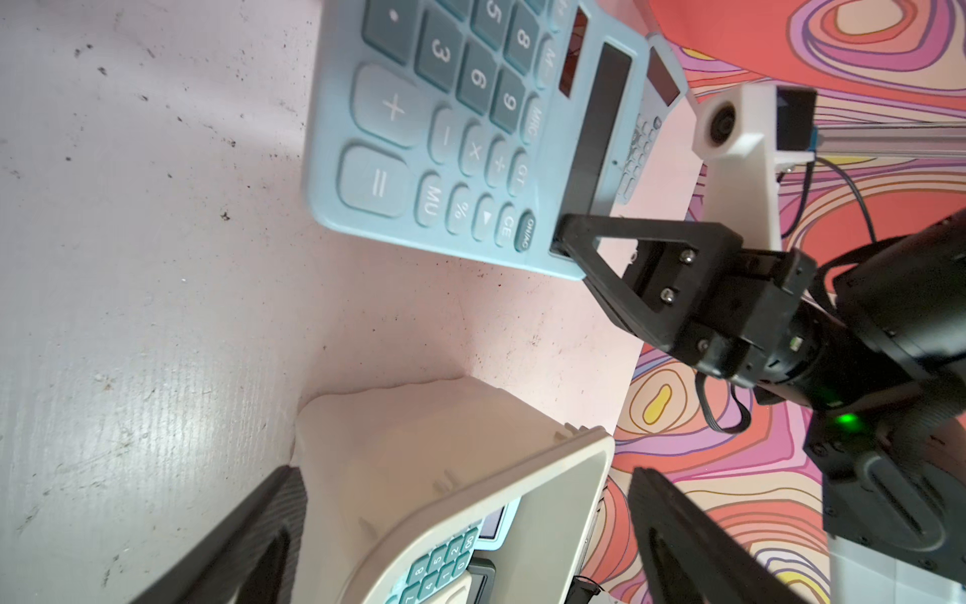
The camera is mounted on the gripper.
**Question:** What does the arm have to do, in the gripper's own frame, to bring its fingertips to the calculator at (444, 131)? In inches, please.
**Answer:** 0.6 left, then 3.3 up, then 2.6 forward

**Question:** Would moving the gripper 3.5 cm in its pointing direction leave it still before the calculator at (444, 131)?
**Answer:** Yes

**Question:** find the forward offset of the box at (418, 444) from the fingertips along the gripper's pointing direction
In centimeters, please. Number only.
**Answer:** 7.8

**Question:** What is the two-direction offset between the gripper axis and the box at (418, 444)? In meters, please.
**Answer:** 0.039 left, then 0.073 down

